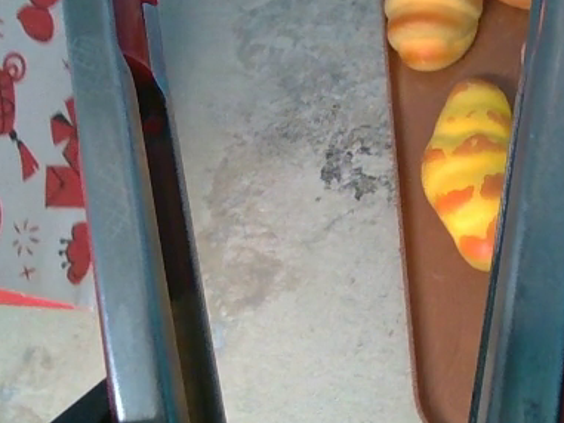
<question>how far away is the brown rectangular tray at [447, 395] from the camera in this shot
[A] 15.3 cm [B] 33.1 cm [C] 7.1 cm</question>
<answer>B</answer>
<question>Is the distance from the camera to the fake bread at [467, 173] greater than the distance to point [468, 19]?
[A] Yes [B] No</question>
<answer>B</answer>
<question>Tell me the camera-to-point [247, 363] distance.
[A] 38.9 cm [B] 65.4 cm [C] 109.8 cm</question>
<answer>A</answer>
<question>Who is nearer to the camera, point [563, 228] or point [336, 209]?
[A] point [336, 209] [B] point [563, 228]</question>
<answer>B</answer>
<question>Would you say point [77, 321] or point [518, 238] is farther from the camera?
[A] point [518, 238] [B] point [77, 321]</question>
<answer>B</answer>
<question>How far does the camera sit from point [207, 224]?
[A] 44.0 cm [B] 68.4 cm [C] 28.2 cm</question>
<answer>A</answer>
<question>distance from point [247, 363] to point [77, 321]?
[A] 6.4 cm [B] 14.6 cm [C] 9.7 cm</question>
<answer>B</answer>
